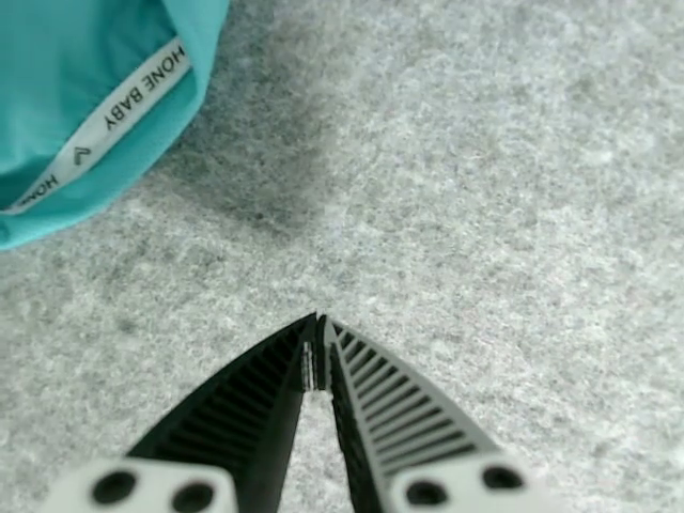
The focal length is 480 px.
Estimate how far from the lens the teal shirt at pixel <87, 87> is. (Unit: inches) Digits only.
4.9
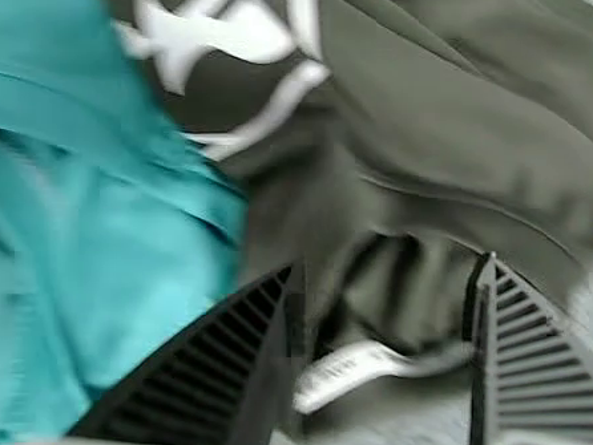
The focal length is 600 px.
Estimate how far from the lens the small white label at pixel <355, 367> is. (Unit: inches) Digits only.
7.7
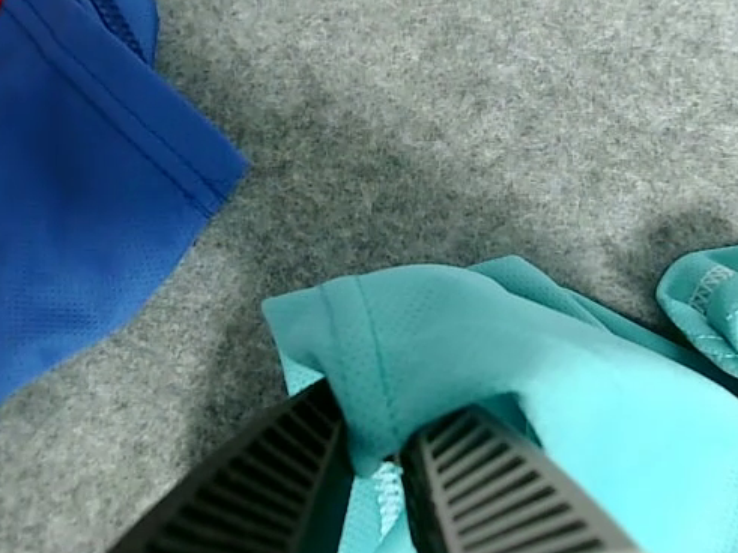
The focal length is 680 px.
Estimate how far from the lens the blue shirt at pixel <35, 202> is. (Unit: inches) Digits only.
6.9
